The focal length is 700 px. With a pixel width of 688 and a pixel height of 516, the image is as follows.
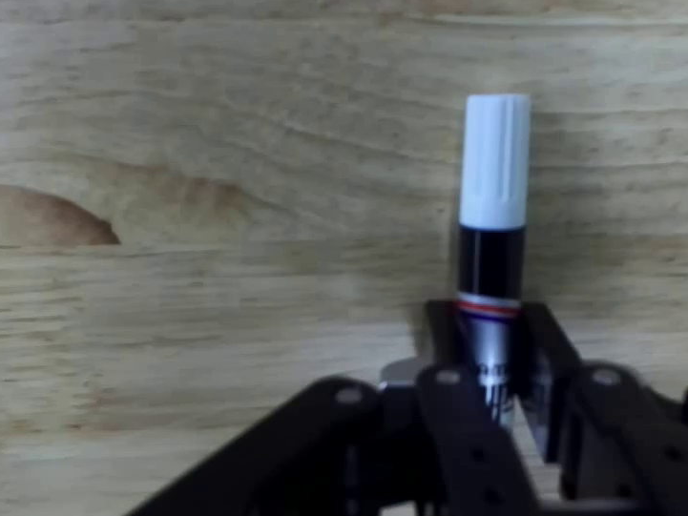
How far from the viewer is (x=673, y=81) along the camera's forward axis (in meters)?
0.156

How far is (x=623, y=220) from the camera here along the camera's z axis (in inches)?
6.53

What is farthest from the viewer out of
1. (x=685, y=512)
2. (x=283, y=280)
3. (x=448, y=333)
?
(x=283, y=280)

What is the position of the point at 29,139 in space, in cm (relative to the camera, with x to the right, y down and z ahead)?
(-7.2, -2.7, 16.3)

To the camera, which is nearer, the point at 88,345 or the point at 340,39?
the point at 340,39

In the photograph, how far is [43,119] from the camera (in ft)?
0.531

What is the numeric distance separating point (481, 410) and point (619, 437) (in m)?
0.023

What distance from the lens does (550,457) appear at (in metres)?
0.142

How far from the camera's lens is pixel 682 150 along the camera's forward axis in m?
0.160

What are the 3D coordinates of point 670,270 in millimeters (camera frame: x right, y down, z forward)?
(80, 3, 170)

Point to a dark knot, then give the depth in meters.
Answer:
[45,215], 0.169 meters

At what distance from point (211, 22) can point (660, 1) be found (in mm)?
98

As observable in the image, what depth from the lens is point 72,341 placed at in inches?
7.05

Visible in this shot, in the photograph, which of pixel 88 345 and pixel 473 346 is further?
pixel 88 345

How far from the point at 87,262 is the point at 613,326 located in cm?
13.1

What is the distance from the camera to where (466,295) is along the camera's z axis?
15.8 centimetres

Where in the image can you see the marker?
(493, 158)

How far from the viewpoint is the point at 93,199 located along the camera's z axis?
16.7 cm

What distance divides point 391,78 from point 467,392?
0.074m
